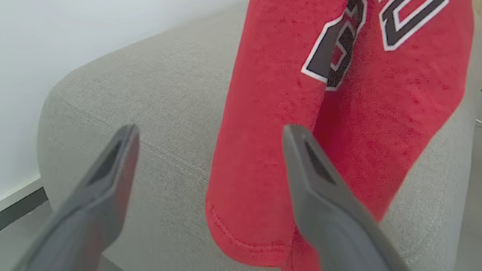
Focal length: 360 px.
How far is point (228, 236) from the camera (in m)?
0.23
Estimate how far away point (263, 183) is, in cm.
21.3
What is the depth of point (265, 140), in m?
0.21
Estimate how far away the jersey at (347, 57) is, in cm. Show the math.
Actual size ≈ 12.0 cm
Edge pixels: (242, 33), (465, 85)
Apparent size = √((465 - 242)² + (85 - 33)²) = 229 px
Depth = focal length × actual size / apparent size = 360 × 12.0 / 229 = 18.9 cm
